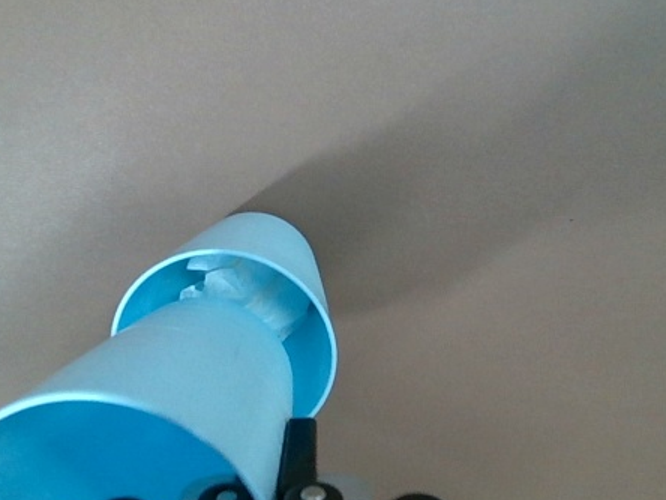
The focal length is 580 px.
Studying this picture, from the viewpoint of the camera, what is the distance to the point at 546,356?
277 mm

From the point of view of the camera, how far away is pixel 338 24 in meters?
0.229

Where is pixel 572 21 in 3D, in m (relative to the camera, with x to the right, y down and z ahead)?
(0.095, -0.091, 0.228)

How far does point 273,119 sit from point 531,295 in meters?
0.140

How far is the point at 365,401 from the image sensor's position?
28.5cm

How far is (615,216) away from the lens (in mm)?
255

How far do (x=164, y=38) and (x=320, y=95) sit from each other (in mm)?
67

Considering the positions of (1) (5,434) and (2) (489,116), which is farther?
(2) (489,116)

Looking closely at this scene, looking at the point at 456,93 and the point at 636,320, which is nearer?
the point at 456,93

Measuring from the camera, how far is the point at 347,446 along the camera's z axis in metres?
0.294

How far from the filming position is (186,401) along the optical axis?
0.119 m

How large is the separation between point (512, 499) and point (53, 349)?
0.243m

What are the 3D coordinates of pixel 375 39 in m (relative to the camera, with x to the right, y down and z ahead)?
(0.017, -0.084, 0.230)

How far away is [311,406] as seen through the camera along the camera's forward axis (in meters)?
0.209

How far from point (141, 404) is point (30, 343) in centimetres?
19.4

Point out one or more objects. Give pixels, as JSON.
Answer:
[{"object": "standing cup", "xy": [231, 289]}]

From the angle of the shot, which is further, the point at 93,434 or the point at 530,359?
the point at 530,359

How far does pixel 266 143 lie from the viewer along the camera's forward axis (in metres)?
0.244
